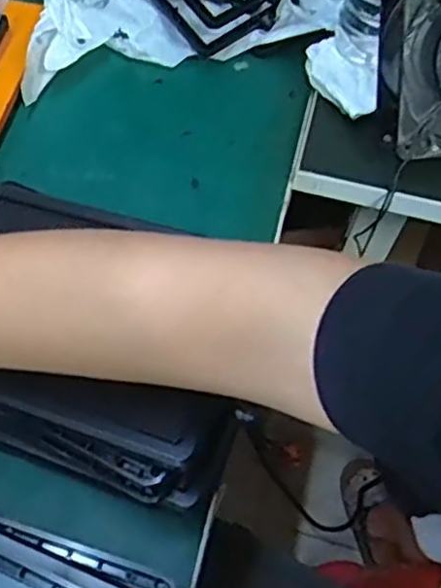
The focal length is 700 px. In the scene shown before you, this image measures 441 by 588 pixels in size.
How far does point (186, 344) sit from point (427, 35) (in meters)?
0.320

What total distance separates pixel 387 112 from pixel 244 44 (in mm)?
131

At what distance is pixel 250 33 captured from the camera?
53.3cm

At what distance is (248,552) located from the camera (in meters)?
0.591

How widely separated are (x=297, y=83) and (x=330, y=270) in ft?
1.101

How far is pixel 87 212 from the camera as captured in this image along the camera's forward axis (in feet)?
1.223

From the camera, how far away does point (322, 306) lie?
0.742 ft

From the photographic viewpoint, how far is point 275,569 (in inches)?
22.62

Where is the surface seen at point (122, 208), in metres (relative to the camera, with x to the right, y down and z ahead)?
(-0.065, -0.057, 0.455)

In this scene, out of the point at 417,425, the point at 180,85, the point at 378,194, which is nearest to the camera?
the point at 417,425

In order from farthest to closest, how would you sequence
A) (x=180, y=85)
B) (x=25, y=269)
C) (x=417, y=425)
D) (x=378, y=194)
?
1. (x=180, y=85)
2. (x=378, y=194)
3. (x=25, y=269)
4. (x=417, y=425)

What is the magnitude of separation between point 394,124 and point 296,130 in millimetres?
73

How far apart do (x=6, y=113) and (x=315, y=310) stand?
0.330 meters

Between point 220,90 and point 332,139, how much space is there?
0.098 meters

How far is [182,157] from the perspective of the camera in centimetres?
50.0

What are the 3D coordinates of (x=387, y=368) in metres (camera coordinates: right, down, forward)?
(0.049, 0.022, 0.216)

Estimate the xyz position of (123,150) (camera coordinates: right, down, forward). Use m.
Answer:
(-0.070, -0.104, 0.492)

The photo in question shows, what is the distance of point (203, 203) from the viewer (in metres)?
0.477

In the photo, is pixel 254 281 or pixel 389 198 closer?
pixel 254 281

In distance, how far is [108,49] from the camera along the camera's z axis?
53.0 cm

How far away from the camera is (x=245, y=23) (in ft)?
1.739

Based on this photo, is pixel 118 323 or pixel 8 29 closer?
pixel 118 323

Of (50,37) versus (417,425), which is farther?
(50,37)
